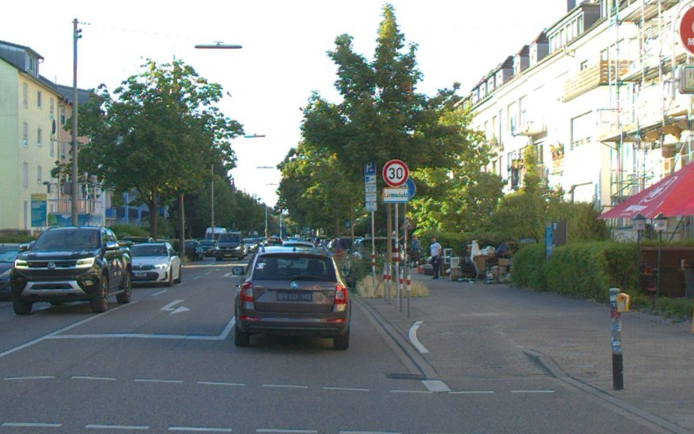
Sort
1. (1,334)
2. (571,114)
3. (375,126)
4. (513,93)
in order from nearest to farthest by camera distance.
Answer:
1. (1,334)
2. (375,126)
3. (571,114)
4. (513,93)

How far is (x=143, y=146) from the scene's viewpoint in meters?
53.3

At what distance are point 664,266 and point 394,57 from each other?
33.9 ft

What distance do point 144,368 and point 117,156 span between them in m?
42.0

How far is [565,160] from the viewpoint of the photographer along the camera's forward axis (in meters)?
49.4

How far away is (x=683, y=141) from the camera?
34.5 metres

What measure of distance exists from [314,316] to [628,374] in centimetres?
421

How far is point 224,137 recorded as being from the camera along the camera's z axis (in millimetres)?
57435

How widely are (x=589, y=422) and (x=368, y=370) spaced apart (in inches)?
177

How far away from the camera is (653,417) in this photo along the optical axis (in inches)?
394

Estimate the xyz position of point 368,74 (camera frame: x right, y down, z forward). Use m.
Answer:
(0.58, -3.71, 28.83)

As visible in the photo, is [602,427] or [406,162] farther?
[406,162]

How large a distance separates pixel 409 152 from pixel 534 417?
62.5ft

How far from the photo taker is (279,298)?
14495 millimetres

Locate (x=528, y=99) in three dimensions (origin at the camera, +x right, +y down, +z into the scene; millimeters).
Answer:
(10718, -6594, 62280)

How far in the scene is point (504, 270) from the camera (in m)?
36.0

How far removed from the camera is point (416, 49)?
28079mm

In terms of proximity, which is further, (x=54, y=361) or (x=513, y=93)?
(x=513, y=93)

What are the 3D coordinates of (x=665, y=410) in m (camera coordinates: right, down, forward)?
(3.13, 1.81, 10.37)

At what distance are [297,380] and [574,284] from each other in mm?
14565

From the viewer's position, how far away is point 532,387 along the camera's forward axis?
39.4ft

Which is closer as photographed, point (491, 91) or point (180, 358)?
point (180, 358)

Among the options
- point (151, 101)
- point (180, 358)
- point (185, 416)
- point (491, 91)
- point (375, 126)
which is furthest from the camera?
point (491, 91)
